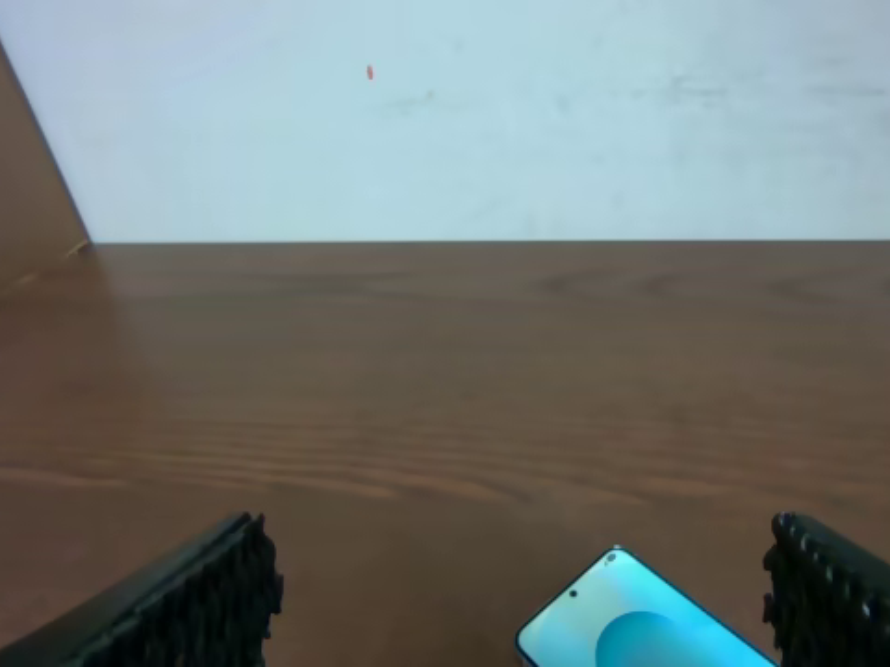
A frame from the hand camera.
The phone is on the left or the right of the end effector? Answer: My answer: right.
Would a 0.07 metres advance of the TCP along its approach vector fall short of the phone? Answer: yes
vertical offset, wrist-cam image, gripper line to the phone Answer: I'd say 0.15 metres down.
